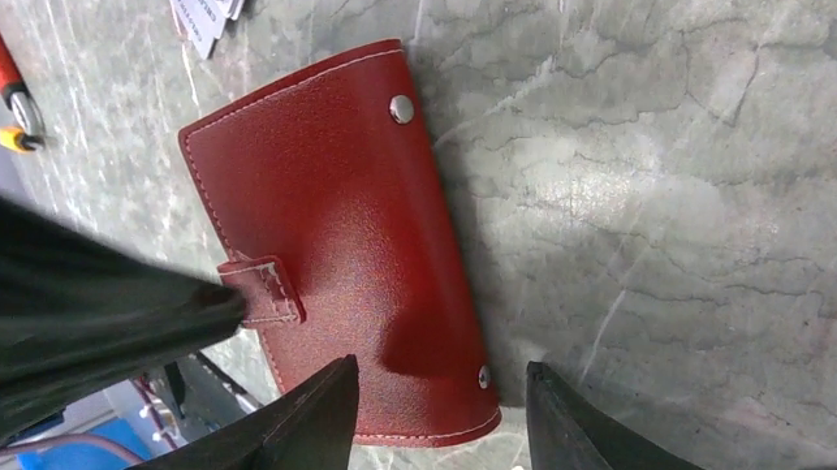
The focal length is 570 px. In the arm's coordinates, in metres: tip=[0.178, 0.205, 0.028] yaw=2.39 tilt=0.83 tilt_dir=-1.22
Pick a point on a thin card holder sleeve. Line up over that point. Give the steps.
Thin card holder sleeve: pixel (311, 165)
Going straight down, the gripper lands at: (452, 364)
Error right in the picture: about -0.039 m
Error up in the picture: about 0.049 m
Picture right, in the arm's axes = (cos(yaw), sin(yaw)) = (cos(2.39), sin(2.39)) = (-0.731, 0.683)
Picture up, in the arm's axes = (-sin(yaw), cos(yaw)) = (-0.683, -0.731)
Move = error right * picture right + error up * picture up = -0.039 * (-0.731, 0.683) + 0.049 * (-0.683, -0.731) = (-0.005, -0.062) m
Target = tip + move = (0.178, 0.205) + (-0.005, -0.062) = (0.173, 0.143) m
Distance to move = sqrt((-0.005)^2 + (-0.062)^2) = 0.062 m
Already lined up (within 0.02 m)? 0.062 >= 0.02, so no
